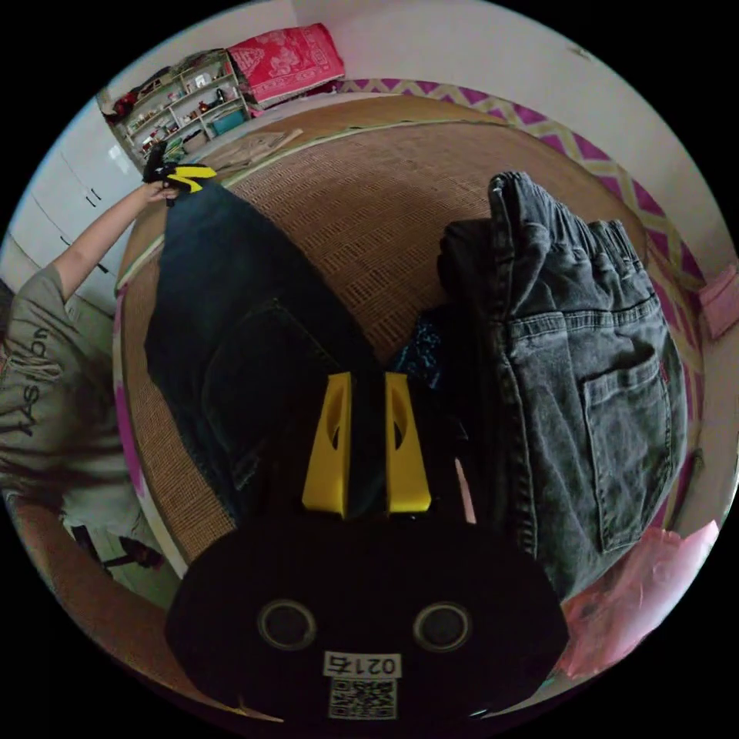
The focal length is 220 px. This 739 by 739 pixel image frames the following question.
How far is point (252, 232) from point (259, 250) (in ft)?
0.235

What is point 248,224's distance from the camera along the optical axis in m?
0.334

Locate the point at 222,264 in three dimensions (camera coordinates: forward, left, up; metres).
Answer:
(0.306, 0.271, 0.200)

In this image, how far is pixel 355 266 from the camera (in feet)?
0.957

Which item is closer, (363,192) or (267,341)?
(267,341)

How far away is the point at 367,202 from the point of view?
34.0 cm

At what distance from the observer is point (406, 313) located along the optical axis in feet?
0.863

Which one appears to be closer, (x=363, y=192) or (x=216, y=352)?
(x=216, y=352)

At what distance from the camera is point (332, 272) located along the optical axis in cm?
29.1

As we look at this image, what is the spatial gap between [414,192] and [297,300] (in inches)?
13.25

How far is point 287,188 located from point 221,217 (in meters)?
0.170

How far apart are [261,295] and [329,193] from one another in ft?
0.934

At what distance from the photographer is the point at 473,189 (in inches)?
13.75

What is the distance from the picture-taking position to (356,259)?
0.972 feet

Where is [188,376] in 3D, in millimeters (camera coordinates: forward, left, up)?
(250, 267, 1)

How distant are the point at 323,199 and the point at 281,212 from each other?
0.090m

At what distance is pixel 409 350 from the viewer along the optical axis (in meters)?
0.203

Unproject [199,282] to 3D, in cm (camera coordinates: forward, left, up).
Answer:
(30.0, 31.5, 17.0)

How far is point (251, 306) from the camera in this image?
270mm

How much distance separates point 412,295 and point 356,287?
7.6 centimetres
